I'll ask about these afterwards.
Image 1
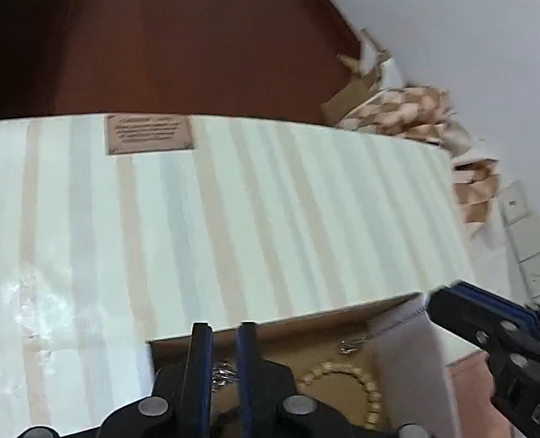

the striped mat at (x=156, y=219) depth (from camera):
27.0 cm
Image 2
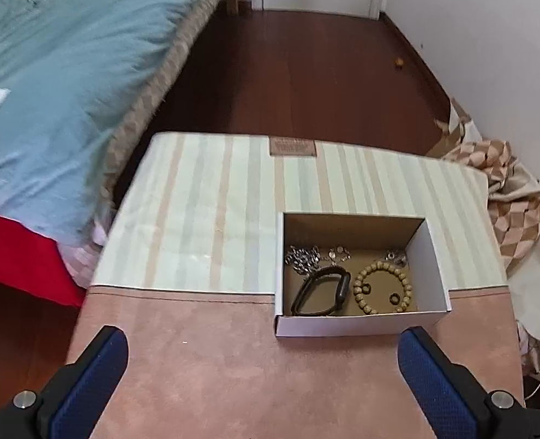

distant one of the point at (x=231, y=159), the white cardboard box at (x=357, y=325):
the point at (x=231, y=159)
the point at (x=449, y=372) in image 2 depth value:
7.9 cm
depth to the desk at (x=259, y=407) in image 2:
30.9 cm
